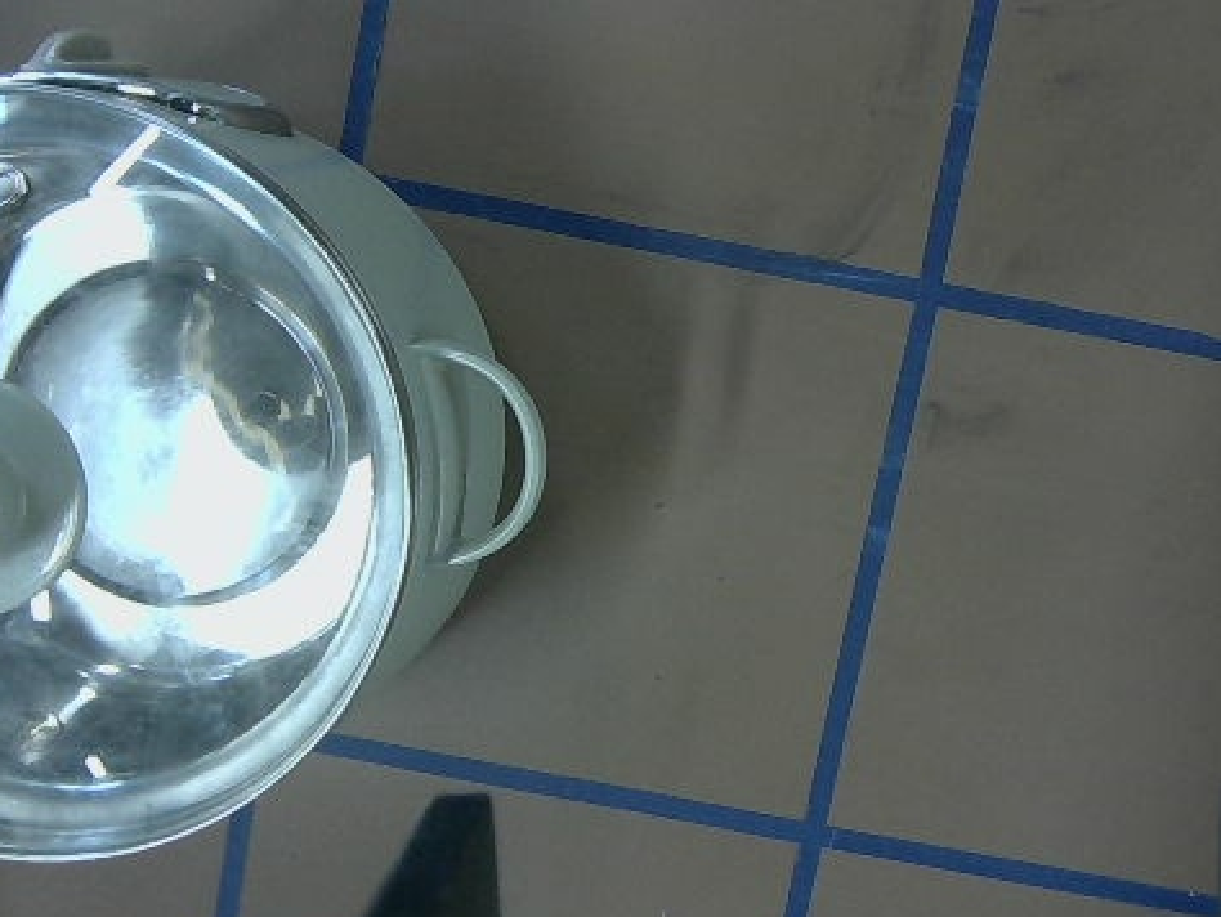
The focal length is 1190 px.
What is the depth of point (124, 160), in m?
0.374
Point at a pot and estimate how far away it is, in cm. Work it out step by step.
Position in the image: (225, 397)
Edges: (238, 91), (238, 804)
Size in the image = 804 - 91 = 713 px
True size ≈ 23.4 cm
Distance = focal length × true size / size in the image = 1190 × 23.4 / 713 = 39.1 cm
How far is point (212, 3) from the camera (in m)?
0.484
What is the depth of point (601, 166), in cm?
48.9
